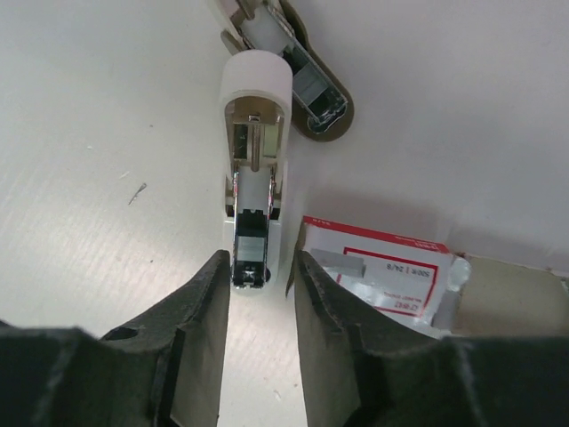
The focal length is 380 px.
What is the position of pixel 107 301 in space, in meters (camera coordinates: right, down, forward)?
(-0.087, 0.043, 0.184)

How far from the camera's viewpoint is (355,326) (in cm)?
7.8

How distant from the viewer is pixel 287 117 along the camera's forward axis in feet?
0.39

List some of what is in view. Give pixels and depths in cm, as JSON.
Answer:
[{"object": "white mini stapler", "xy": [253, 177], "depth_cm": 15.9}, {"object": "red-and-white box", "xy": [392, 271], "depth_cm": 16.9}]

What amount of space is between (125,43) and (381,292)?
16.0 cm

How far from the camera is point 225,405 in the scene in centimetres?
19.4

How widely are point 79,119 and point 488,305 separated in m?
0.21

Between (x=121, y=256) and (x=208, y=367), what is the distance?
0.371ft

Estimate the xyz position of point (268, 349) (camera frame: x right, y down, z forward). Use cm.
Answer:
(-0.8, 6.8, 19.0)

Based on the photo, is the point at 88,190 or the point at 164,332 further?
the point at 88,190

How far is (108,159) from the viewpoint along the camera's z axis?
175 mm

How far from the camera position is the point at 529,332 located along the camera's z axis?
19.1 centimetres

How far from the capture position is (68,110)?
17.1 cm

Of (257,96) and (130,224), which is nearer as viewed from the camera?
(257,96)

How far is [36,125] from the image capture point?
171 mm

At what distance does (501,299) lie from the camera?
19.0cm

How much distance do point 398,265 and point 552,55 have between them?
12.0 cm

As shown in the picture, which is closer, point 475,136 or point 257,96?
point 257,96
